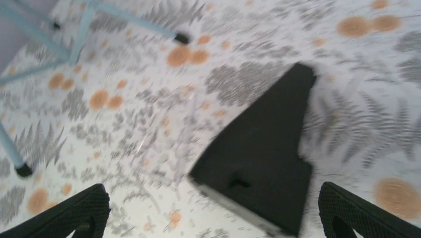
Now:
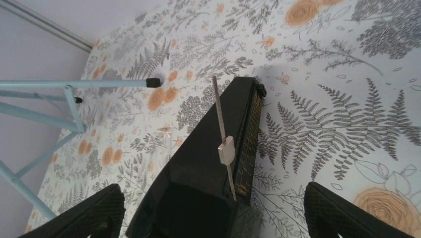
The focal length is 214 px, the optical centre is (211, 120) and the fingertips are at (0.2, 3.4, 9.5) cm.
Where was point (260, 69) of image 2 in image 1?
[306, 62]
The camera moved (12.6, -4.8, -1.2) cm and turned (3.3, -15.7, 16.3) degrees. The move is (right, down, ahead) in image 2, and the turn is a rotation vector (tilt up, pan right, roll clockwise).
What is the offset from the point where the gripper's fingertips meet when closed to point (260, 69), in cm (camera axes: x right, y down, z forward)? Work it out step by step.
Match in image 1: (306, 62)
Lens distortion: small
Without the rotation = (306, 62) rotated by (-3.3, 15.7, -16.3) degrees = (361, 30)
Disparity in x = 361 - 260 = 101 px
Pixels from centre = 361 - 211 = 150 px
Depth = (focal length × move right - pixels from centre × move ahead) / disparity = (214 × 12.6 - 150 × (-1.2)) / 101 = (2696.4 - (-180)) / 101 = 2876.4 / 101 = 28.5 cm
Right of the camera = (x - centre x) × depth / focal length = (260 - 211) × 28.5 / 214 = 6.5 cm
Down from the camera = (y - centre y) × depth / focal length = (69 - 120) × 28.5 / 214 = -6.8 cm
Offset = (right, down, depth) - fingertips = (6.5, -6.8, 28.5) - (0.2, 3.4, 9.5) = (6.3, -10.2, 19.0) cm
Would closing now pinch that exact spot? no
